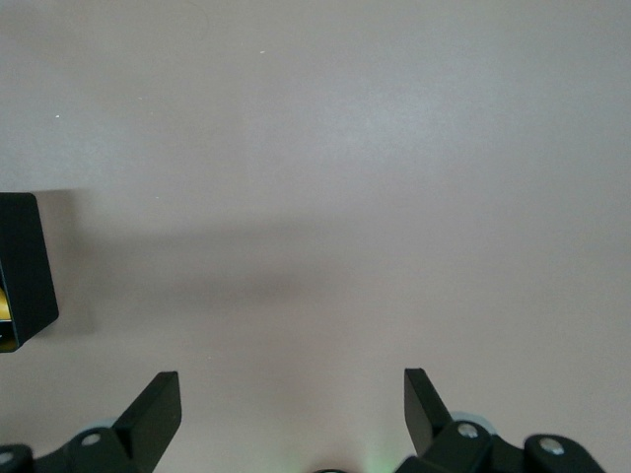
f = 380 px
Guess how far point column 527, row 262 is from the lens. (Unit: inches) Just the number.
24.4
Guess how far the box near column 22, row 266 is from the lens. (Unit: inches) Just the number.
22.5
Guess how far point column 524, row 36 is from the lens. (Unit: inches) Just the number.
21.9
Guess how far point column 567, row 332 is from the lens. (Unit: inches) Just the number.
25.2
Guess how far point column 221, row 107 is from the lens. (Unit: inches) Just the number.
23.3
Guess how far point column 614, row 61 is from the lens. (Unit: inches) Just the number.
21.9
